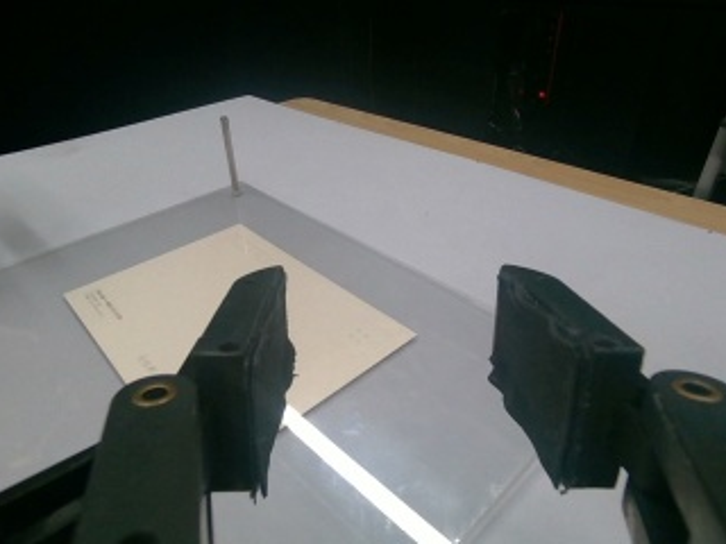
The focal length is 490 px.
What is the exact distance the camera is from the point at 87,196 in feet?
1.445

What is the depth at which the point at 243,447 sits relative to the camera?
7.3 cm

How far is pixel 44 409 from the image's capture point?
237mm

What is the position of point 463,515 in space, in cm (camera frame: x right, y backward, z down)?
(3.9, -19.1, 9.4)

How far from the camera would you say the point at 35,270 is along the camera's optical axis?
13.31 inches

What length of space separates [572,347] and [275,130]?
54.8 centimetres

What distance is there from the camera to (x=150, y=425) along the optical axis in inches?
2.38

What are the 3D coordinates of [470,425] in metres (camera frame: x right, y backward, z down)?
(0.049, -0.226, 0.070)

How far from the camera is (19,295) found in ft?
1.029

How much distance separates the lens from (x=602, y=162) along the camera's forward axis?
1792 mm

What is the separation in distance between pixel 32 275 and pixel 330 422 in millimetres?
247

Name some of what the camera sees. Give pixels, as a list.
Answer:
- card (209, 300)

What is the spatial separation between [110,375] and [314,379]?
109 mm

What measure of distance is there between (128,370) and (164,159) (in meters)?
0.318

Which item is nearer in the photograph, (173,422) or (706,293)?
(173,422)

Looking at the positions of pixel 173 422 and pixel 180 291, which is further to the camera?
pixel 180 291

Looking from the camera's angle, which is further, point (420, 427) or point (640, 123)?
point (640, 123)

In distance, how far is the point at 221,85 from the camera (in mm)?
1075
